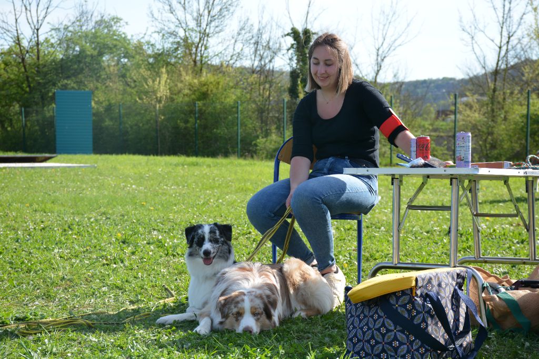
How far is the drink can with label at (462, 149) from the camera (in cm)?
308.0
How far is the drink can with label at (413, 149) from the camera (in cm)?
331.8
